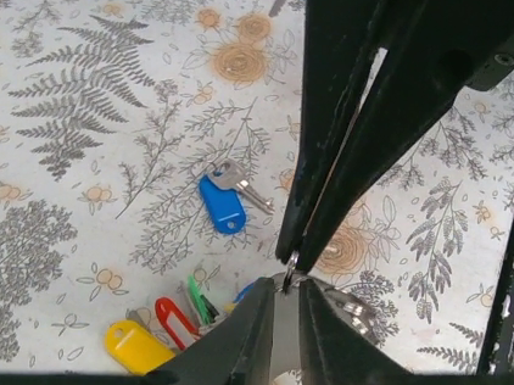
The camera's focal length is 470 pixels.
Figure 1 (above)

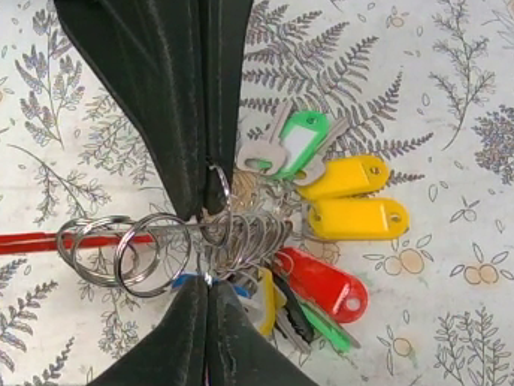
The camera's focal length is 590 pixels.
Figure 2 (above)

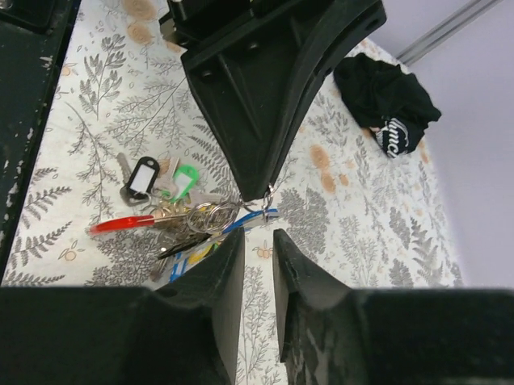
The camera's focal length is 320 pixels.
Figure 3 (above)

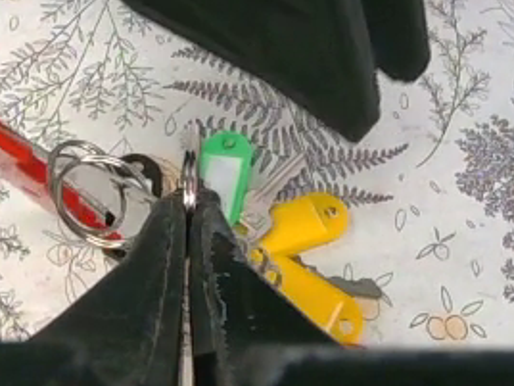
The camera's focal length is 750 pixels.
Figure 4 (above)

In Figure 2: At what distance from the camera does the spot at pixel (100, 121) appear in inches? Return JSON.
{"result_in": 12.2}
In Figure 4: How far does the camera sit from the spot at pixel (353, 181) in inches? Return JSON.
{"result_in": 12.9}
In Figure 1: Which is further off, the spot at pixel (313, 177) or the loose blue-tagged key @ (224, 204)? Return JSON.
{"result": "loose blue-tagged key @ (224, 204)"}
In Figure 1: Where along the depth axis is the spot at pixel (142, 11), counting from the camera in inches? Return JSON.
{"result_in": 16.3}
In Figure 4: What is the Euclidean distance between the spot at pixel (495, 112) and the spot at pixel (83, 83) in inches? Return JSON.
{"result_in": 7.4}
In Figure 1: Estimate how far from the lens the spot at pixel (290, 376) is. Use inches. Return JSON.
{"result_in": 10.4}
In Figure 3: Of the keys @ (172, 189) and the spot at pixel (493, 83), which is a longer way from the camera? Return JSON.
{"result": "spot at pixel (493, 83)"}
